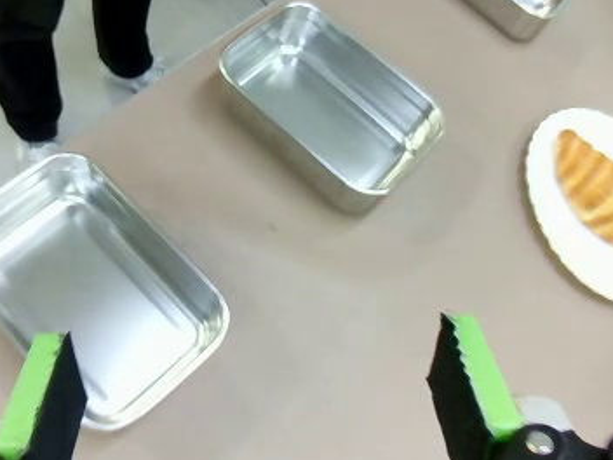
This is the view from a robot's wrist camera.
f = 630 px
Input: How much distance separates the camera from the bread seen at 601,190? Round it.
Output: 58 cm.
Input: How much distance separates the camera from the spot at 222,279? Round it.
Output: 49 cm.
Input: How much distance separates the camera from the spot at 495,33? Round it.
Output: 69 cm.
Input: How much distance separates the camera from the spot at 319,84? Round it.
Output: 58 cm.
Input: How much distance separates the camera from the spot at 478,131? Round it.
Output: 62 cm.
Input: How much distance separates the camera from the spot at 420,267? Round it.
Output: 54 cm.
